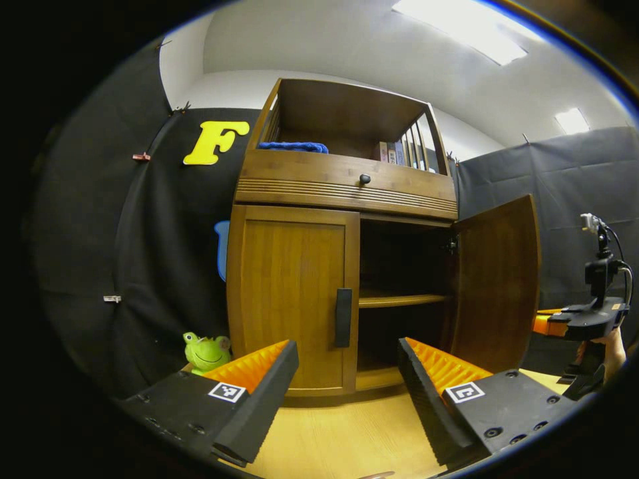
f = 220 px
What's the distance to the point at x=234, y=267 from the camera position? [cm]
40.3 cm
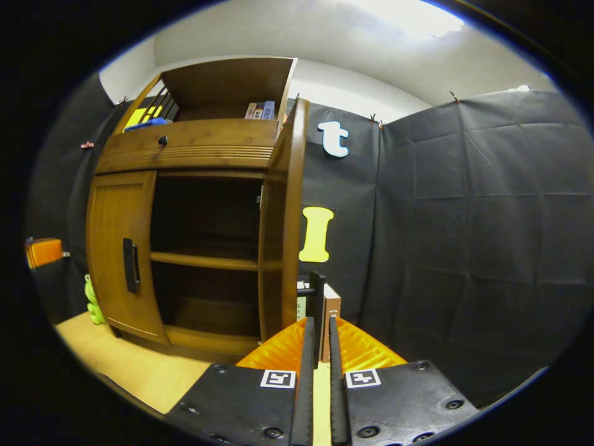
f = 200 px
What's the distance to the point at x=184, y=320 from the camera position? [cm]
51.9 cm
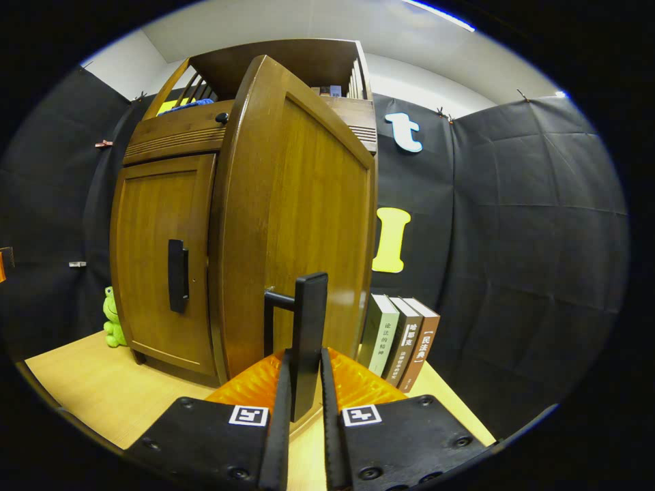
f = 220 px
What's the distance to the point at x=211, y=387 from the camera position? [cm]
37.3 cm
